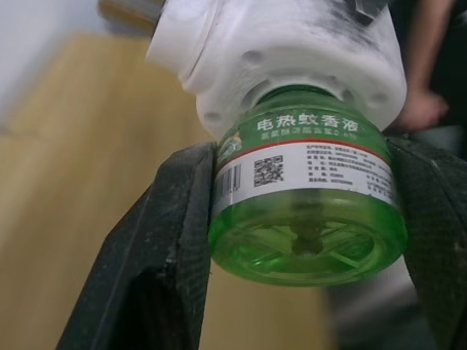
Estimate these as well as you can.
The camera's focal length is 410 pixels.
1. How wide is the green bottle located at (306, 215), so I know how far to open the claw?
About 1.3in.
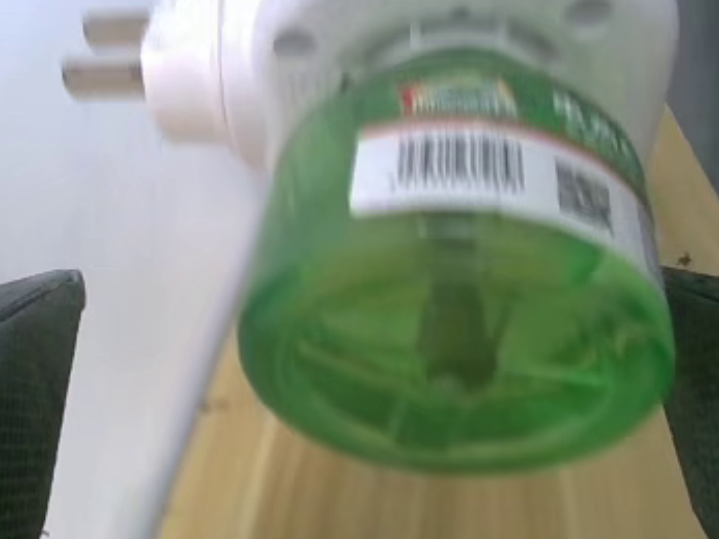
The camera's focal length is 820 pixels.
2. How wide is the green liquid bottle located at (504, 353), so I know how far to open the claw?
About 1.6in.
